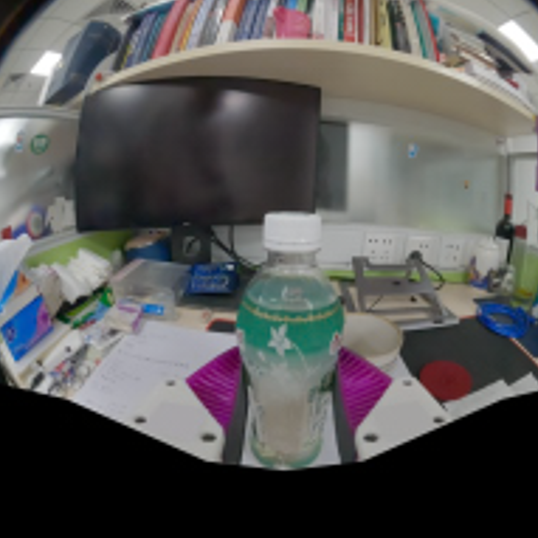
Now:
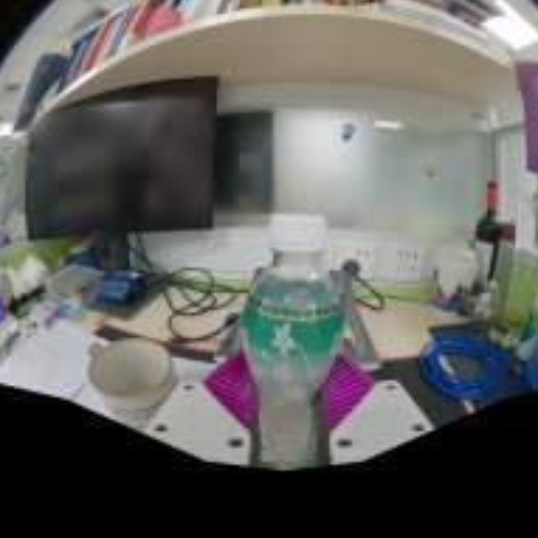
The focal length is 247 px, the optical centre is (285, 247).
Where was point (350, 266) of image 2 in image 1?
[417, 255]
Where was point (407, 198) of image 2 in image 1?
[450, 204]
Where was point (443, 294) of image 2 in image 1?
[479, 275]
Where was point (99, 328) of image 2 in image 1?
[210, 323]
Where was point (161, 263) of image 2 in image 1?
[247, 255]
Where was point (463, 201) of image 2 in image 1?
[486, 207]
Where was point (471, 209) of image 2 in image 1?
[490, 213]
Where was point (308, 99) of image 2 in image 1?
[384, 120]
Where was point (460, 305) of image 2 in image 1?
[489, 284]
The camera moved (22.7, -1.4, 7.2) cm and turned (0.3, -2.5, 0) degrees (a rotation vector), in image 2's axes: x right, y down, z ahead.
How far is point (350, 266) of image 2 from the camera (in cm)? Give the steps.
Match in image 1: (417, 255)
Lens distortion: too large to triangulate
Depth ≈ 47.6 cm
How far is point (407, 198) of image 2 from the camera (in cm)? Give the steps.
Match in image 1: (450, 204)
Lens distortion: too large to triangulate
Depth ≈ 48.5 cm
